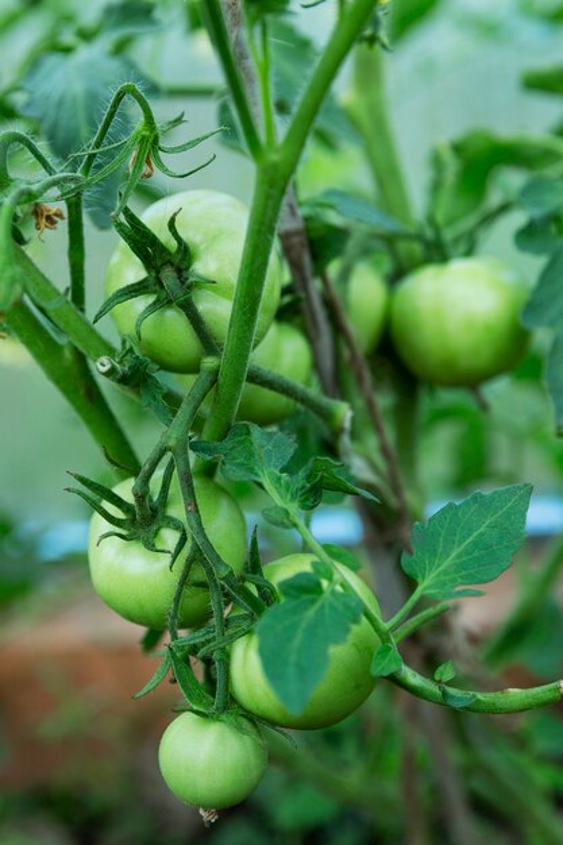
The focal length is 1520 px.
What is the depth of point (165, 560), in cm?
52.3
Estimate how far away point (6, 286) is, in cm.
47.7
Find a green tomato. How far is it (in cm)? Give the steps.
Position in the image: (209, 261)
Edge pixels: (157, 362), (226, 195)
Span in the image = √((226 − 157)² + (362 − 195)²) = 181 px
Real span ≈ 6.5 cm
Distance from the camera = focal length × real span ÷ span in the image = 1520 × 6.5 ÷ 181 = 54.6 cm
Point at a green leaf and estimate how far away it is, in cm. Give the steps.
Position in the image: (304, 640)
Edge pixels: (276, 693), (330, 590)
Span in the image = √((330 − 276)² + (693 − 590)²) = 116 px
Real span ≈ 3.5 cm
Distance from the camera = focal length × real span ÷ span in the image = 1520 × 3.5 ÷ 116 = 45.9 cm
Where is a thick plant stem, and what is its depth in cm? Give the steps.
Position in the image: (247, 301)
Edge pixels: (218, 439), (274, 166)
Span in the image = √((274 − 218)² + (439 − 166)²) = 279 px
Real span ≈ 9.1 cm
Distance from the camera = focal length × real span ÷ span in the image = 1520 × 9.1 ÷ 279 = 49.6 cm
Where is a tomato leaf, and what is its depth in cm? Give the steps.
Position in the image: (270, 465)
Edge pixels: (193, 440), (376, 500)
Span in the image = √((376 − 193)² + (500 − 440)²) = 193 px
Real span ≈ 6.5 cm
Distance from the camera = focal length × real span ÷ span in the image = 1520 × 6.5 ÷ 193 = 51.2 cm
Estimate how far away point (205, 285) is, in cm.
54.4
